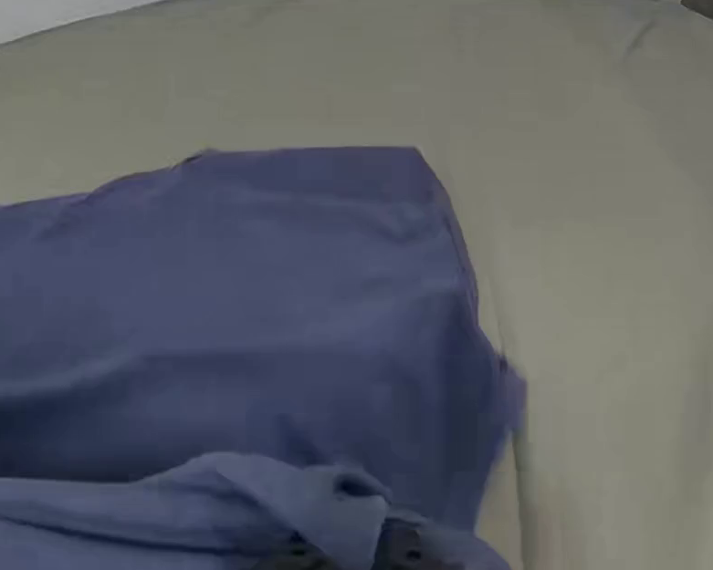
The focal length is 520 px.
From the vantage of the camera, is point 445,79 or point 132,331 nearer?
point 132,331

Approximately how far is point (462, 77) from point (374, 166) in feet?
0.668

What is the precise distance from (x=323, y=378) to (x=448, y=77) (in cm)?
37.5

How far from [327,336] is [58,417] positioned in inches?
5.79

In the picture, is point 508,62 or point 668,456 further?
point 508,62

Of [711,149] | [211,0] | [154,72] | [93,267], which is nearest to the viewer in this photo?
[93,267]

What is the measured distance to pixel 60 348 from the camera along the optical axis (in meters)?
0.266

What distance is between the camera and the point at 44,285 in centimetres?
30.5

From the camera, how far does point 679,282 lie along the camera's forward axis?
0.292 metres

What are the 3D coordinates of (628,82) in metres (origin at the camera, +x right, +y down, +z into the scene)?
(0.290, -0.218, 0.480)

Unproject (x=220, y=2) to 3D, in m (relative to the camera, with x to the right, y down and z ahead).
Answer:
(-0.237, -0.494, 0.802)

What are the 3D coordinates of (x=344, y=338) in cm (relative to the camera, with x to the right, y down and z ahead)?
(-0.6, 2.7, 26.3)

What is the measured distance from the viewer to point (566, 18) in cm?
63.8

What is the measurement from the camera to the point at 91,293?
0.298 metres

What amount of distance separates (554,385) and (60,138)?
0.507 meters

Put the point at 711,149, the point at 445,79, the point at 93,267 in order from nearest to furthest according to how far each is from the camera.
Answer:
the point at 93,267
the point at 711,149
the point at 445,79

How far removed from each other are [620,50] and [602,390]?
49.6cm

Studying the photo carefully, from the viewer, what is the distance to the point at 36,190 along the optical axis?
0.405 metres

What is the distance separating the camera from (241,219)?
33.4 cm

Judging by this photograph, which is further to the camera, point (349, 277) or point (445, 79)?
point (445, 79)

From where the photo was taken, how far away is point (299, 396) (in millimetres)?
244

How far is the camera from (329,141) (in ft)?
1.374

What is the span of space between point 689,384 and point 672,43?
550mm
